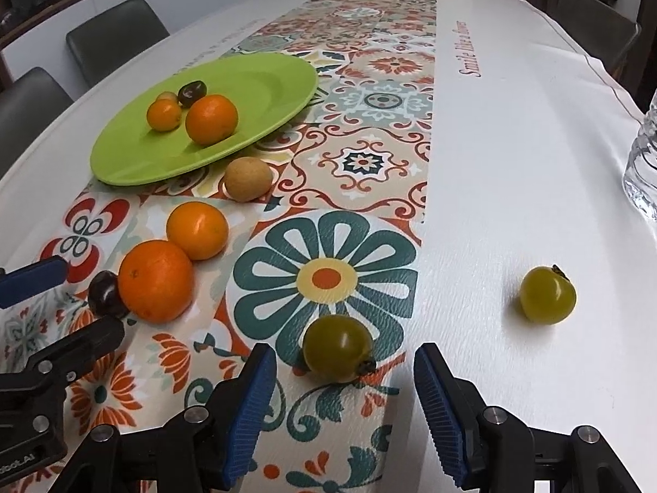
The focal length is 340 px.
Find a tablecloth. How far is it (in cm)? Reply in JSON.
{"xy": [530, 130], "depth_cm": 23.6}
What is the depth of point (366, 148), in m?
0.223
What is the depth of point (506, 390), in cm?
12.5
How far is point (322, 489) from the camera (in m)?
0.107
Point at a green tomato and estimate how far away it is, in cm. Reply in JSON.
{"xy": [338, 347], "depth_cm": 11.9}
